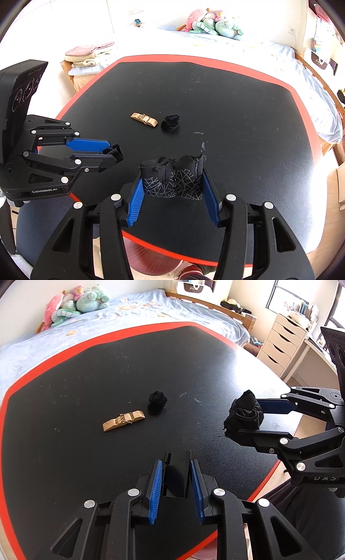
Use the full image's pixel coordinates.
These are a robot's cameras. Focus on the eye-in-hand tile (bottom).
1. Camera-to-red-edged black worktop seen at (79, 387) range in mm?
About 225mm
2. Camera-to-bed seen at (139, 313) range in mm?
About 710mm
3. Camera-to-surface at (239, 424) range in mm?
About 129mm
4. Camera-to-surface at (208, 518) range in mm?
About 62mm
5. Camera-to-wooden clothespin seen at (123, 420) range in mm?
About 186mm
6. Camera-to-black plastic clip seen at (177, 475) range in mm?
About 113mm
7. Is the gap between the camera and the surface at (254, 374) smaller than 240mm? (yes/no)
No
